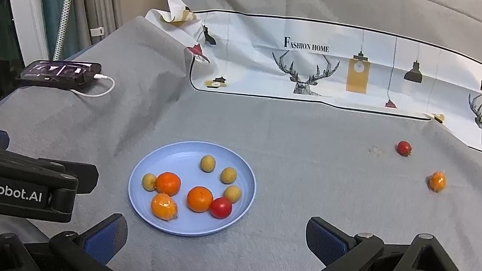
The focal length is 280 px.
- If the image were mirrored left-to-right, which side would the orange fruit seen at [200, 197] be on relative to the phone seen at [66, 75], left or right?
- left
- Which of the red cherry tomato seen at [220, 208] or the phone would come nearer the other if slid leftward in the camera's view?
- the red cherry tomato
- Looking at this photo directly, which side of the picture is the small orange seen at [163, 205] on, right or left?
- left
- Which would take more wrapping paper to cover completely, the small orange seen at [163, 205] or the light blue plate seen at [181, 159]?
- the light blue plate
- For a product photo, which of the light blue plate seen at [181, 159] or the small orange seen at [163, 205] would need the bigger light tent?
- the light blue plate
